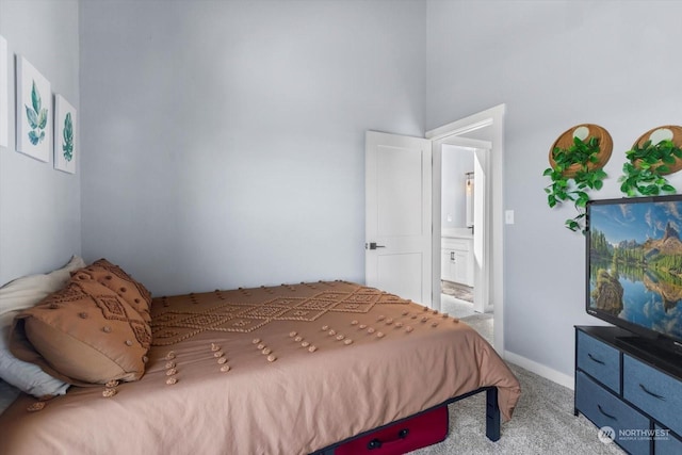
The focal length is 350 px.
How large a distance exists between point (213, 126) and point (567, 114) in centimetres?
266

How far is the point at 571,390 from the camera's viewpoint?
2.38 metres

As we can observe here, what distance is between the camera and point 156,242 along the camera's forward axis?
2.65 metres

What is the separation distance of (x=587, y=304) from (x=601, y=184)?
0.78 m

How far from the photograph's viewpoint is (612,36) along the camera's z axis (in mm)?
2191

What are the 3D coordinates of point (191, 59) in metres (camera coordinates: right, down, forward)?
(-1.18, -1.33, 2.74)

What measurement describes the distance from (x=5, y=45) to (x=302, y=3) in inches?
96.5

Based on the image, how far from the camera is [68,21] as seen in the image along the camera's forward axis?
222cm

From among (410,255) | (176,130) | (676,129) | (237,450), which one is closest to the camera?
(237,450)

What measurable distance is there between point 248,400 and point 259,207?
1.95 m

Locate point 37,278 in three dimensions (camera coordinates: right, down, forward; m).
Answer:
(-1.31, 0.22, 1.50)

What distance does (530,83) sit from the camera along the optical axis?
8.91 ft

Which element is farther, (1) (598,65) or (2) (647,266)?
(1) (598,65)

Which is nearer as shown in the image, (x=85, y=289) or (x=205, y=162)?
(x=85, y=289)

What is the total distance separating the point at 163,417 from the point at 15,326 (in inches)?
21.0

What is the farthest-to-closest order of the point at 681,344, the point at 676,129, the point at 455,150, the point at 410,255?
the point at 455,150 > the point at 410,255 > the point at 676,129 > the point at 681,344

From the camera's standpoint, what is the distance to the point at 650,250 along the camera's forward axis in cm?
166

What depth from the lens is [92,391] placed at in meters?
1.14

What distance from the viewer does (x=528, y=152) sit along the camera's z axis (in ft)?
8.97

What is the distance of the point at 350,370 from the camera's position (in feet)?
4.86

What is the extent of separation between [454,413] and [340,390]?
108 cm

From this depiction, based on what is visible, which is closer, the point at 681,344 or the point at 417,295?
the point at 681,344

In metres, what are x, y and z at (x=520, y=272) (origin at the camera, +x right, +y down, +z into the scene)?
(1.45, 0.36, 2.80)
